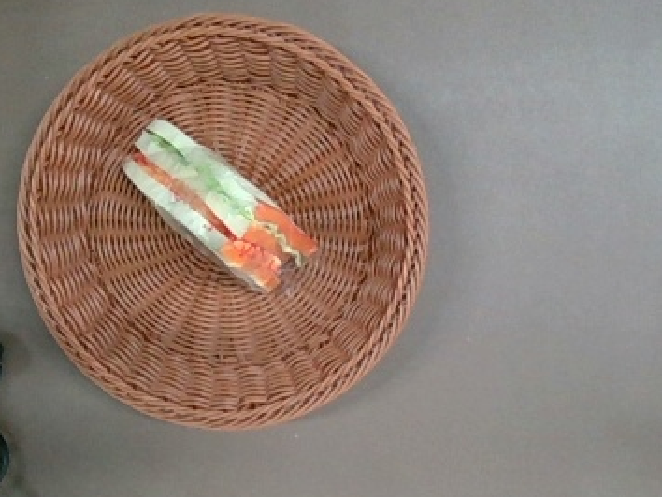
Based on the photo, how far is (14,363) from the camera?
1.893 feet

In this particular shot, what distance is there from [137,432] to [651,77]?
0.491 meters

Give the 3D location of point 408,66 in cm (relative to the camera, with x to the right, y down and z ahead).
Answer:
(5.8, -13.6, 56.5)

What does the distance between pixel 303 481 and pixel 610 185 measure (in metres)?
0.340

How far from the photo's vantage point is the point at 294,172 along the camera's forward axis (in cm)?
55.3

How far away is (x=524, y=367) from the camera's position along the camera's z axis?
584 millimetres

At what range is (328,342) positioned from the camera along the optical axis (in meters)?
0.553

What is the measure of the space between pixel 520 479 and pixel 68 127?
0.448 m

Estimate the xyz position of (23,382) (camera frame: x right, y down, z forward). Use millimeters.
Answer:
(-252, 109, 578)

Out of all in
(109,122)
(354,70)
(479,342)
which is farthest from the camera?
(479,342)

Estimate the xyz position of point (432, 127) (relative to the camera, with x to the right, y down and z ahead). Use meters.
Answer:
(0.077, -0.091, 0.569)

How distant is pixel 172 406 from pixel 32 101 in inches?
10.09

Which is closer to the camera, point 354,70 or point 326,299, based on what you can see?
point 354,70

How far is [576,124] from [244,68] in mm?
255

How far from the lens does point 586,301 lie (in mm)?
581

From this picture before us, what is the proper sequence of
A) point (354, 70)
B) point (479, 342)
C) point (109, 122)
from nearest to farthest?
point (354, 70)
point (109, 122)
point (479, 342)

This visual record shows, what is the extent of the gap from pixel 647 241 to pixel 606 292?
0.164 ft

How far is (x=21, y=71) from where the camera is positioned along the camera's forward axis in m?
0.561

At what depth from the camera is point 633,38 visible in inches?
22.30

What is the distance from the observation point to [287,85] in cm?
54.3

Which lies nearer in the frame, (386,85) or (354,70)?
(354,70)

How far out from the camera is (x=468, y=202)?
22.58 inches

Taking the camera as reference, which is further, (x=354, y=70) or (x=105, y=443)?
(x=105, y=443)
